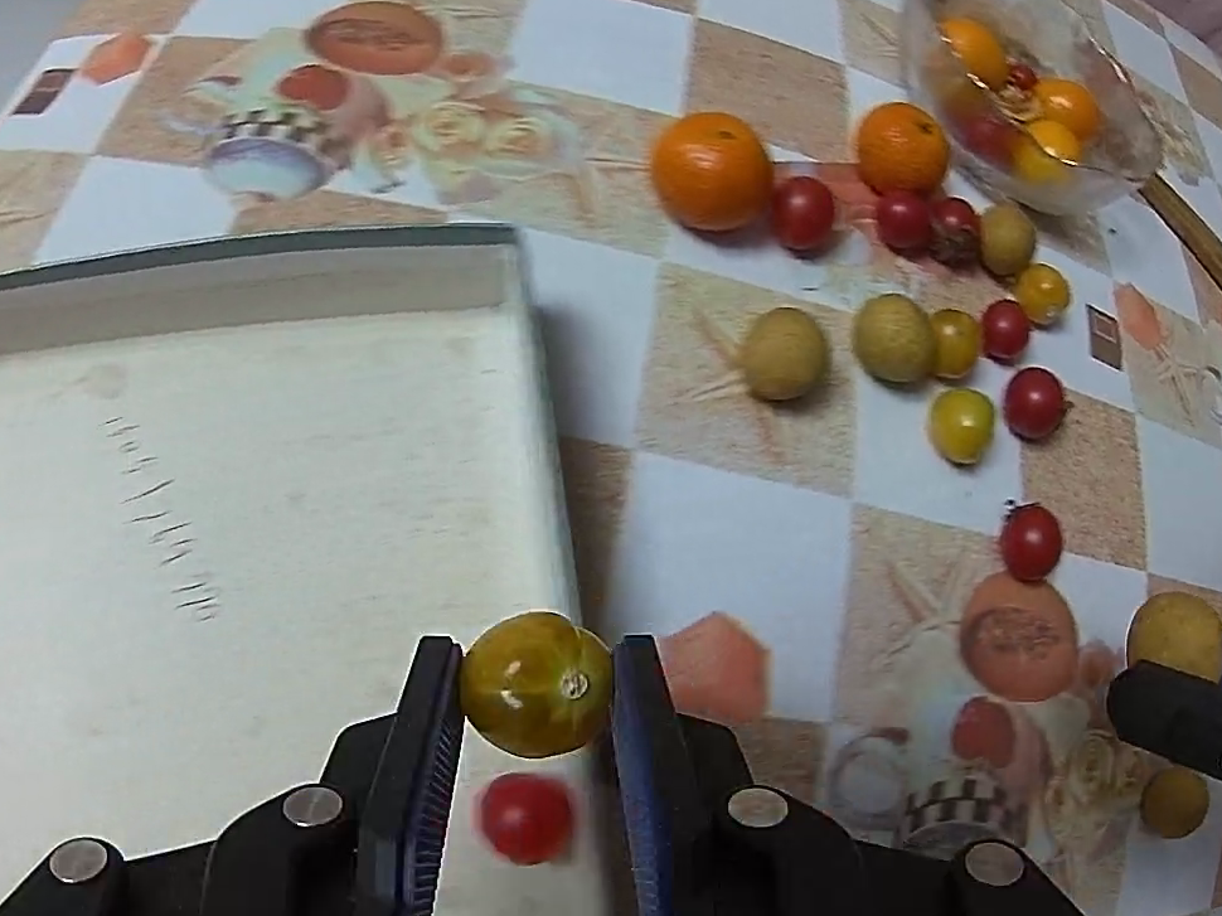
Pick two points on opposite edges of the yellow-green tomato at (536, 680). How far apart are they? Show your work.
Actual span ≈ 2.3 cm
Edge pixels: (536, 611), (536, 759)
Span in the image = 759 - 611 = 148 px
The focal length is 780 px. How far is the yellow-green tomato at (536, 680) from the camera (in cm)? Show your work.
Depth = focal length × actual span / span in the image = 780 × 2.3 / 148 = 12.1 cm
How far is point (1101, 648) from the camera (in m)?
0.204
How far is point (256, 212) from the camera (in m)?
0.224
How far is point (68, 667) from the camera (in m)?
0.168
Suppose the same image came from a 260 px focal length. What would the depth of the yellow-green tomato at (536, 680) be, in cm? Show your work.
Depth = focal length × actual span / span in the image = 260 × 2.3 / 148 = 4.0 cm
